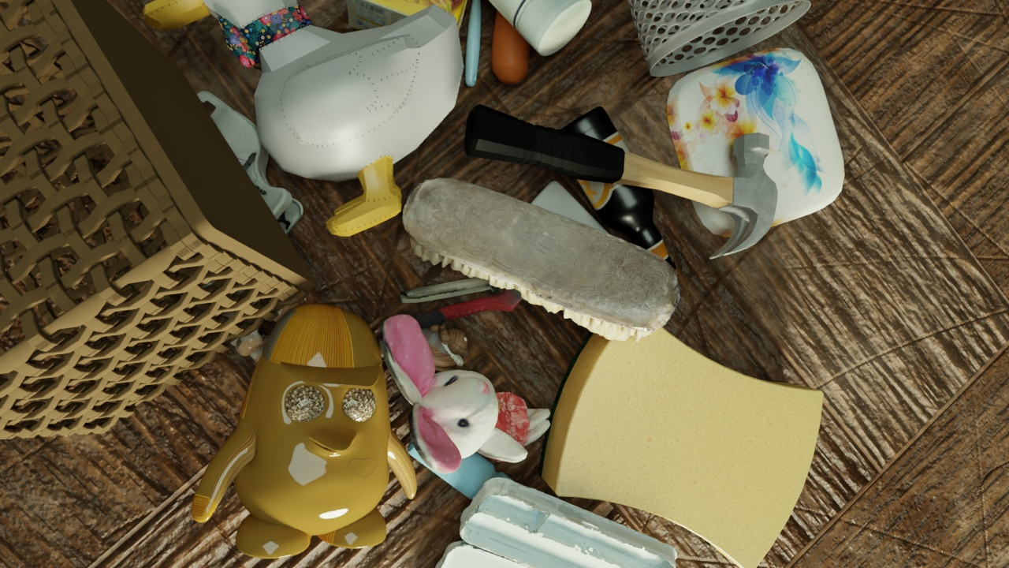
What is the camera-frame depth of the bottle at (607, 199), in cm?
73.5
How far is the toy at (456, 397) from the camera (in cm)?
66.6
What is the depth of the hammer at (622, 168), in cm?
68.5
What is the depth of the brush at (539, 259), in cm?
68.0
